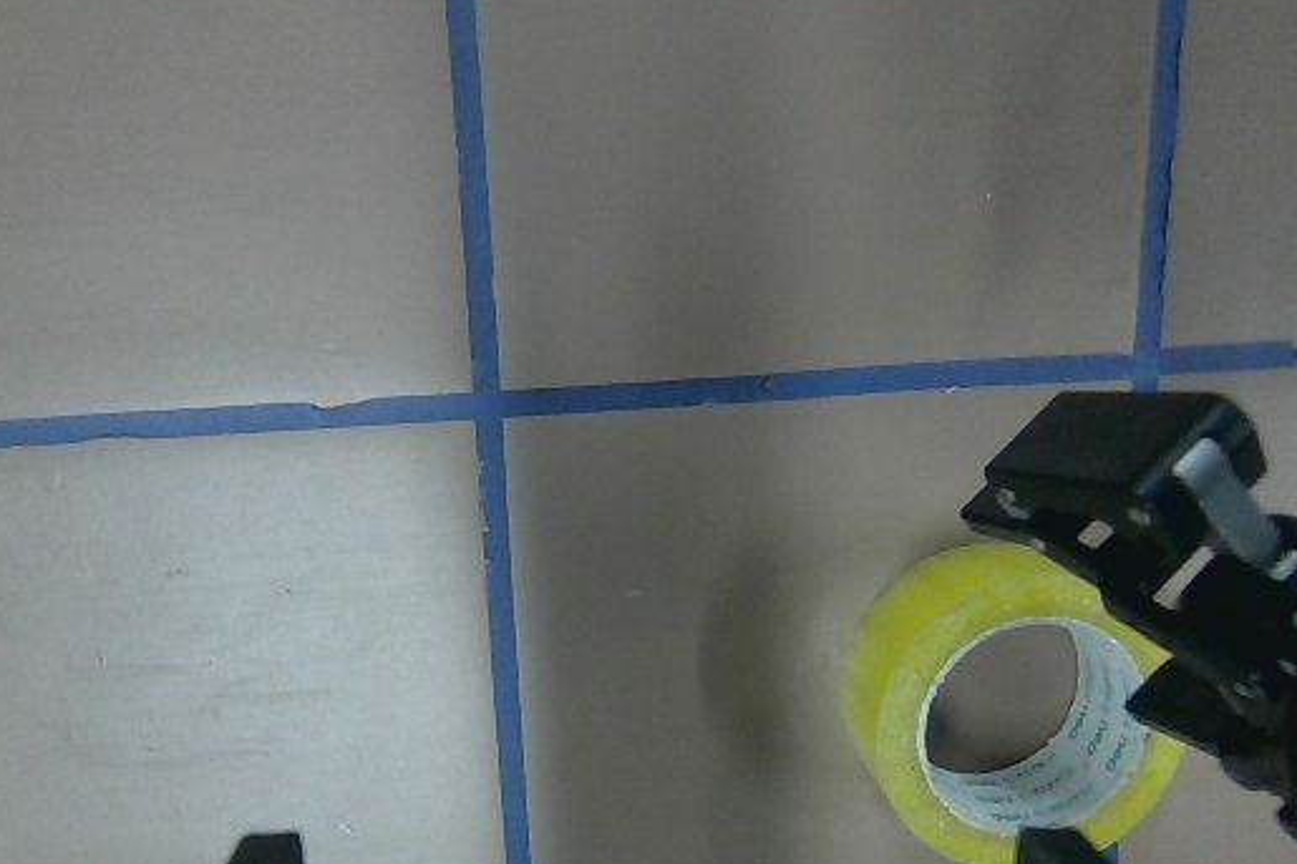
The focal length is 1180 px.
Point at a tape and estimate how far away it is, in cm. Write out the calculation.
Pixel: (1101, 772)
Endpoints: (886, 591), (1125, 830)
Apparent size = √((1125 − 886)² + (830 − 591)²) = 338 px
Real size ≈ 12.8 cm
Depth = focal length × real size ÷ apparent size = 1180 × 12.8 ÷ 338 = 44.7 cm
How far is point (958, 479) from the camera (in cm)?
43.4
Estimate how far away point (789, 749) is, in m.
0.459
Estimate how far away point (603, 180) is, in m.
0.401
